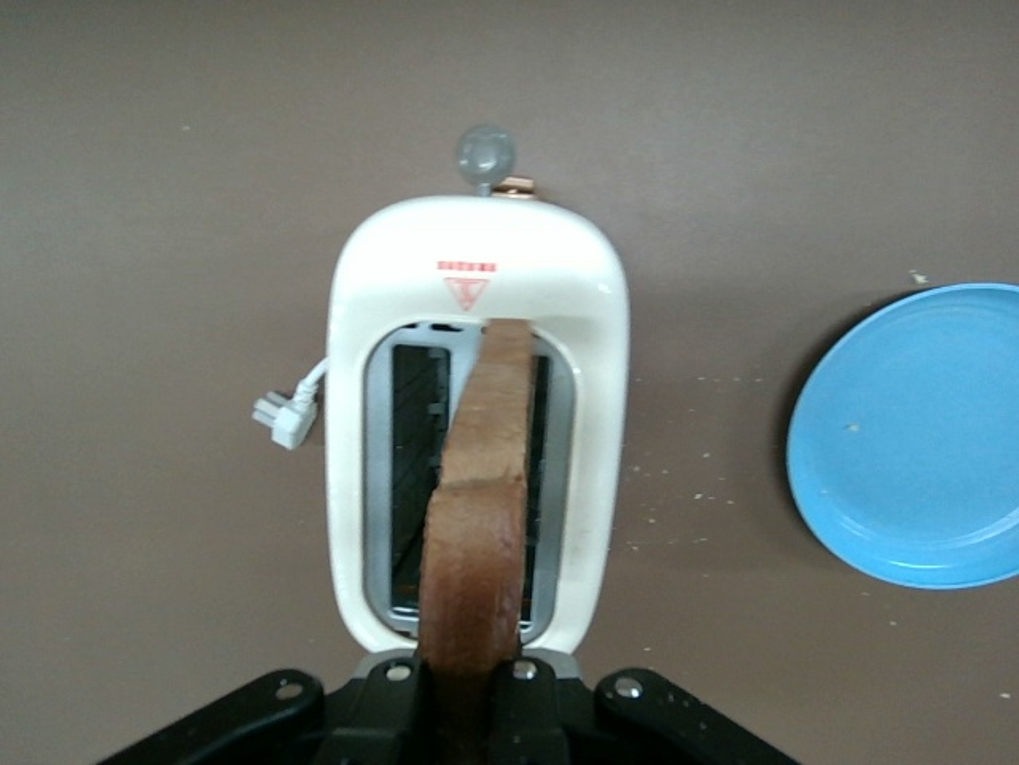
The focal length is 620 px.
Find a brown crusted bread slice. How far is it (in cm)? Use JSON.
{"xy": [472, 566], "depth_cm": 11.9}
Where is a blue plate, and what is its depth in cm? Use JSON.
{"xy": [903, 429], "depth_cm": 39.5}
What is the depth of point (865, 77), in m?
0.35
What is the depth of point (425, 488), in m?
0.29
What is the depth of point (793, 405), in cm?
40.4
